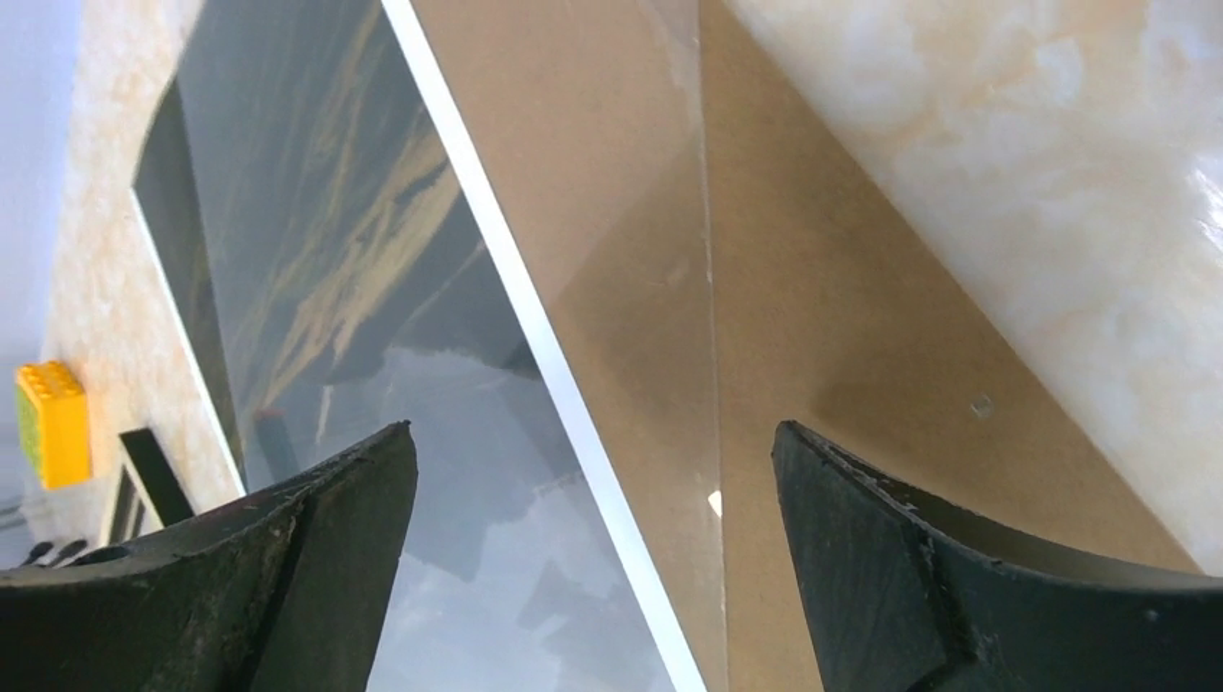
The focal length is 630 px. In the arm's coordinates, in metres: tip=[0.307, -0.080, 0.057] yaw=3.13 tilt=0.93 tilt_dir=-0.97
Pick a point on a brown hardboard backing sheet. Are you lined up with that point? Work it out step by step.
Brown hardboard backing sheet: at (864, 352)
Where the gripper would land if it went straight down: (682, 404)
Gap right in the image: about 0.049 m
Gap up in the image: about 0.021 m
Image right, in the arm's axes = (cos(yaw), sin(yaw)) = (cos(3.13), sin(3.13)) = (-1.000, 0.012)
Image up, in the arm's axes = (-sin(yaw), cos(yaw)) = (-0.012, -1.000)
Move = gap right * image right + gap up * image up = 0.049 * (-1.000, 0.012) + 0.021 * (-0.012, -1.000) = (-0.049, -0.020) m
New position = tip + move = (0.307, -0.080) + (-0.049, -0.020) = (0.258, -0.100) m
Distance to move = sqrt((-0.049)^2 + (-0.020)^2) = 0.053 m
Lined up (within 0.02 m)? 0.053 >= 0.02, so no
